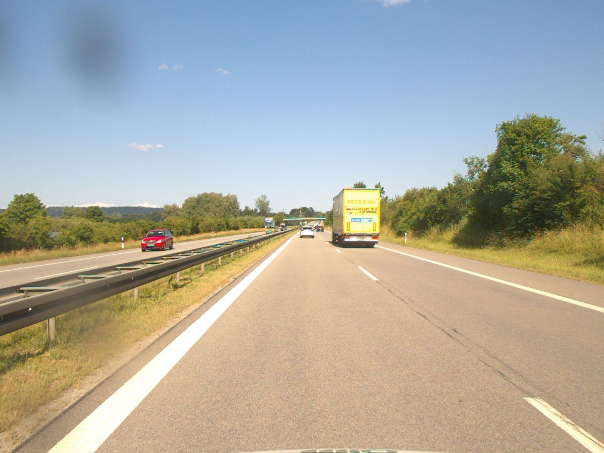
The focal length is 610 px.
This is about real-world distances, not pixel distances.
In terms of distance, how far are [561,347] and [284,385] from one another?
13.0 feet

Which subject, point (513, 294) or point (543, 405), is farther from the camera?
point (513, 294)

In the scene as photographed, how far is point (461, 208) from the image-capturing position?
54.0m

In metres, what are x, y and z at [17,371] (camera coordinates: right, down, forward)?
(-2.80, 1.36, 6.07)

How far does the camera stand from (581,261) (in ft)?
80.1

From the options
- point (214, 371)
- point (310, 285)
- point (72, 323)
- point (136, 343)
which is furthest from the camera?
point (310, 285)

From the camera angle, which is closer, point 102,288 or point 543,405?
point 543,405

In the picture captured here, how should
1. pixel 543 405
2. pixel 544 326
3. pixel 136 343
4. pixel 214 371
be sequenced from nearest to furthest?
pixel 543 405 → pixel 214 371 → pixel 136 343 → pixel 544 326

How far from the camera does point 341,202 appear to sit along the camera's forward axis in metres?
41.7

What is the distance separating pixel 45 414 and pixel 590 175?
93.1 feet

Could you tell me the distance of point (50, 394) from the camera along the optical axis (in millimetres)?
5506

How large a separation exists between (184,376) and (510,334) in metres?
4.84

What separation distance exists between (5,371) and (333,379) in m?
3.25

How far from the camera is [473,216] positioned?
45.0 m

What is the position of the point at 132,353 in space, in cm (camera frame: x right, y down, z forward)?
(-202, 144, 732)

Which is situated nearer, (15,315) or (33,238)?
(15,315)

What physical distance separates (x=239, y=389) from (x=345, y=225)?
35758mm

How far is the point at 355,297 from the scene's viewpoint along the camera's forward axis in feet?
42.6

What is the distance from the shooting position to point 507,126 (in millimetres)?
36214

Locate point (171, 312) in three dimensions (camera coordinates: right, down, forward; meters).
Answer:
(-2.23, 1.41, 10.54)

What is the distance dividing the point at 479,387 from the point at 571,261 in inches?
852

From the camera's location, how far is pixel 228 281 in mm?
16389

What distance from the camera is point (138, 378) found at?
20.0ft
